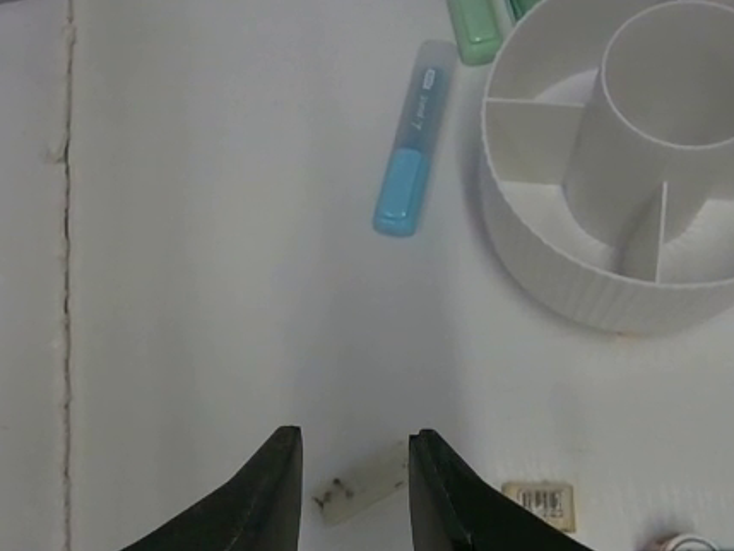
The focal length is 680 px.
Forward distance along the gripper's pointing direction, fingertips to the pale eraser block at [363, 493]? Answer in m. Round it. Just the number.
0.08
